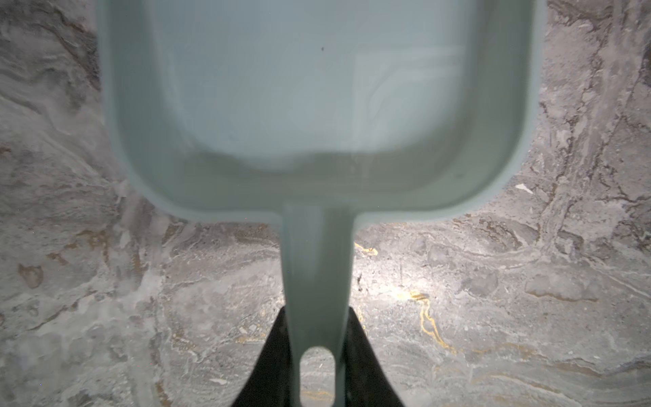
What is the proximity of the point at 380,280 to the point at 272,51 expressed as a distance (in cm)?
16.5

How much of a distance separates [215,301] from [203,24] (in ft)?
0.555

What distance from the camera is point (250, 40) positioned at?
142 millimetres

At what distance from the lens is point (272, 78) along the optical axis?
0.145 m

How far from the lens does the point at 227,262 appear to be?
6.21 inches

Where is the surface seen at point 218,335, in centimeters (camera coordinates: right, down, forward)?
(-7.1, 9.5, 16.0)

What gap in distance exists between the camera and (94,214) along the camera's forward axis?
0.147 metres

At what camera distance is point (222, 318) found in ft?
0.525

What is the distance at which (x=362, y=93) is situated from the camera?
150 mm

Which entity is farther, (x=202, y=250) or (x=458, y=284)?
(x=458, y=284)

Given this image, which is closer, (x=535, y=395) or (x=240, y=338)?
(x=240, y=338)

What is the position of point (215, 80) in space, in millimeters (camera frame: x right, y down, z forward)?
(-67, -66, 145)

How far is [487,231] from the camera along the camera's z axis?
176 mm

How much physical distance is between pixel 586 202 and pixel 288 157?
0.786 ft

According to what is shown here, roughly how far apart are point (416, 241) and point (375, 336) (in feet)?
0.243

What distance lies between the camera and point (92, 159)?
14.5 centimetres

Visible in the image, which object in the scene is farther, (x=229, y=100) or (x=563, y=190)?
(x=563, y=190)

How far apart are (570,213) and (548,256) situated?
0.037 metres

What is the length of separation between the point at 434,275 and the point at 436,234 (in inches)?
1.16

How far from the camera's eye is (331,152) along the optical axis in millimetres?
154

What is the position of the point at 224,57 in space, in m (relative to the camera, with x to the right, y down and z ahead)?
(-0.060, -0.079, 0.143)
